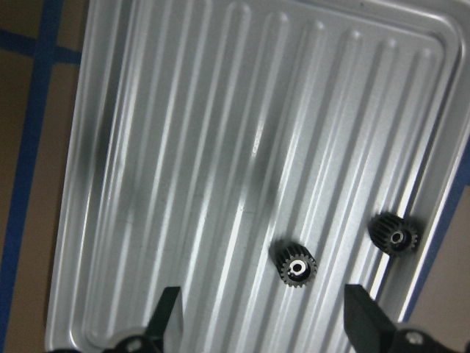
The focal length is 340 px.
<question>Lining up with the ribbed metal tray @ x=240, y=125 — what's the left/right and up/down move for the gripper?
[a] left: 1 centimeter, then down: 8 centimeters
[b] left: 1 centimeter, then up: 8 centimeters</question>
<answer>b</answer>
<question>What distance along the pointing axis separates the jaws from the small black toothed bearing gear @ x=393, y=234?
[a] 5 centimeters
[b] 1 centimeter
[c] 2 centimeters
[d] 3 centimeters</question>
<answer>d</answer>
<question>How far forward along the approach axis does the ribbed metal tray sit relative to the gripper's fingertips?
[a] 16 centimeters
[b] 8 centimeters
[c] 4 centimeters
[d] 35 centimeters</question>
<answer>c</answer>
<question>To get my fingers lined up with the small black toothed bearing gear @ x=393, y=234, which way and how far do I move sideways?
[a] right: 8 centimeters
[b] left: 8 centimeters</question>
<answer>a</answer>
